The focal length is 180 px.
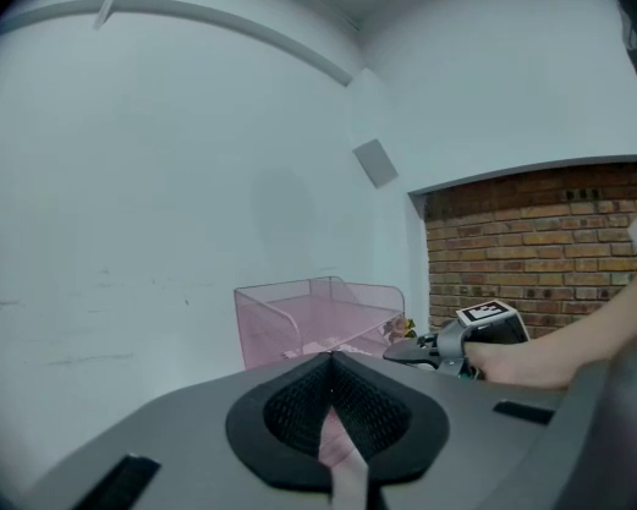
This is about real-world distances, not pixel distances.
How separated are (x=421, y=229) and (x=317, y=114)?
29.23 inches

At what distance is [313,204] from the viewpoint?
0.66m

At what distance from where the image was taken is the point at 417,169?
75.4cm

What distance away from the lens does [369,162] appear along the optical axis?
820 millimetres

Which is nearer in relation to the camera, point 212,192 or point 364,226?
point 212,192

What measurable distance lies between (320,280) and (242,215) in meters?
0.30

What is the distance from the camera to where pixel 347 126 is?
0.82 metres

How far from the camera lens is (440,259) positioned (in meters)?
0.83

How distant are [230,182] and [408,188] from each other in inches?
29.30

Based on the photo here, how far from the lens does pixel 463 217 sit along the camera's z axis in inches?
28.77

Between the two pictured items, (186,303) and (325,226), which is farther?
(325,226)

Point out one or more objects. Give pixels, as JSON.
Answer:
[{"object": "brick wall", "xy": [516, 241]}]

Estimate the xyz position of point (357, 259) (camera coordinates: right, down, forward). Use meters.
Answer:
(0.169, 0.020, 0.783)

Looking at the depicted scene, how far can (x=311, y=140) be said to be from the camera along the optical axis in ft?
2.21

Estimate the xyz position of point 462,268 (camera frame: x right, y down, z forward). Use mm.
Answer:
(690, 55, 736)

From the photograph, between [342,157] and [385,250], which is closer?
[342,157]

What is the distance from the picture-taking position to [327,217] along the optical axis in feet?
2.28

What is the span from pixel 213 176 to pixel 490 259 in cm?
109.7
